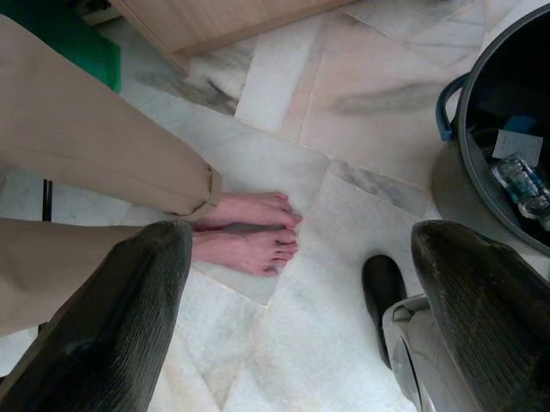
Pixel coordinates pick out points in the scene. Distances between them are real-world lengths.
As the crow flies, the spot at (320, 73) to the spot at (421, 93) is 21 centimetres.
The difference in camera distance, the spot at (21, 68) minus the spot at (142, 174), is -15 centimetres.
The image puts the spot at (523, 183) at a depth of 58 centimetres.
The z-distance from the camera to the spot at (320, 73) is 73 centimetres.
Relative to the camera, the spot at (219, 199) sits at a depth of 60 centimetres.
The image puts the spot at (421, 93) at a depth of 68 centimetres.
